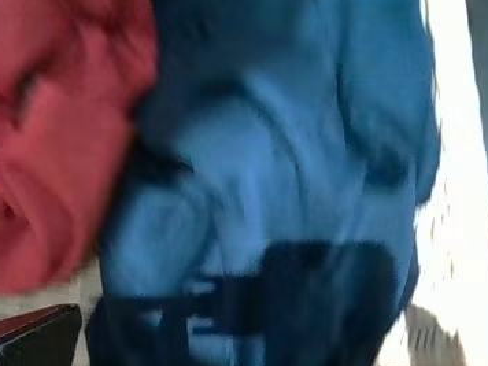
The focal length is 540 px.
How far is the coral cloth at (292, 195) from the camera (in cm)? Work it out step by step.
Real span: about 11.1 cm
Edges: (129, 166), (411, 217)
Span in pixels = sqrt((411 - 129)^2 + (217 - 166)^2) = 287 px
Distance from the camera = focal length * real span / span in pixels = 540 * 11.1 / 287 = 20.9 cm
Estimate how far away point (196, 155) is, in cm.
19.3
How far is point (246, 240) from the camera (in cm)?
19.4
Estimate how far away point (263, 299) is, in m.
0.197
